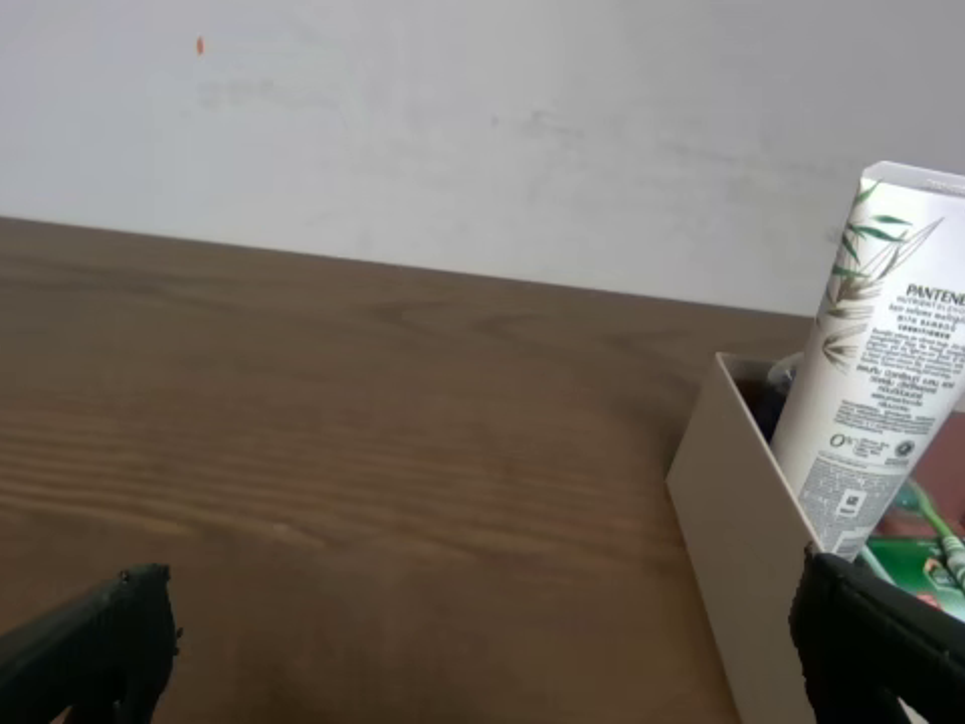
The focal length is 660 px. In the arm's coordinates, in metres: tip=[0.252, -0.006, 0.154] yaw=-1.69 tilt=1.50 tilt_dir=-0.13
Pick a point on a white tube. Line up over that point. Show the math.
White tube: at (955, 240)
Spot straight below the gripper: below the image
Offset right in the image ≈ 0.167 m
Offset up in the image ≈ 0.153 m
Image right, in the arm's axes = (cos(yaw), sin(yaw)) = (cos(-1.69), sin(-1.69)) = (-0.119, -0.993)
Image up, in the arm's axes = (-sin(yaw), cos(yaw)) = (0.993, -0.119)
Move = offset right × image right + offset up × image up = 0.167 × (-0.119, -0.993) + 0.153 × (0.993, -0.119) = (0.132, -0.184) m
Target = tip + move = (0.252, -0.006) + (0.132, -0.184) = (0.384, -0.190) m
Length of the move = √(0.132² + (-0.184)²) = 0.226 m
Already lined up (within 0.02 m)? 0.226 ≥ 0.02, so no
